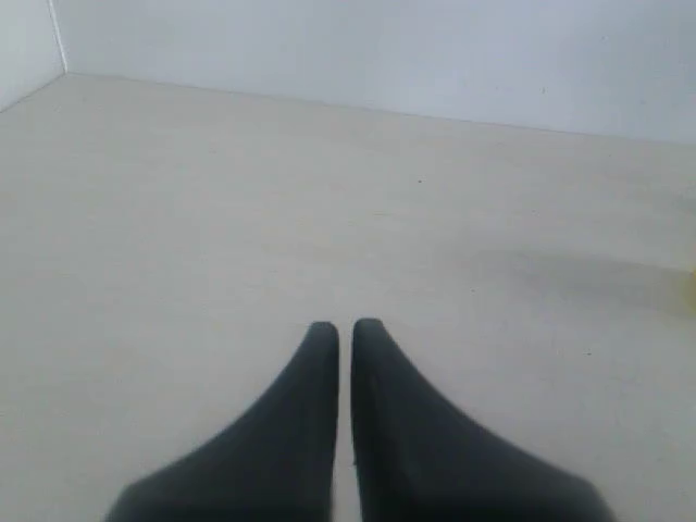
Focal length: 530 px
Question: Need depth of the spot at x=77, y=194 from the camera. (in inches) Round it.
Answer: 18 in.

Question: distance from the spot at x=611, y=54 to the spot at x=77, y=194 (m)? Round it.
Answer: 0.55 m.

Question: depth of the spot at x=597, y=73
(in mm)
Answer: 594 mm.

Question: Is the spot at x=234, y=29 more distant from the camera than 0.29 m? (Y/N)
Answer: Y.

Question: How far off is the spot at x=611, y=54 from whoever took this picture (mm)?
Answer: 579 mm.

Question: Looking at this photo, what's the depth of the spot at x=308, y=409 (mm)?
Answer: 77 mm.

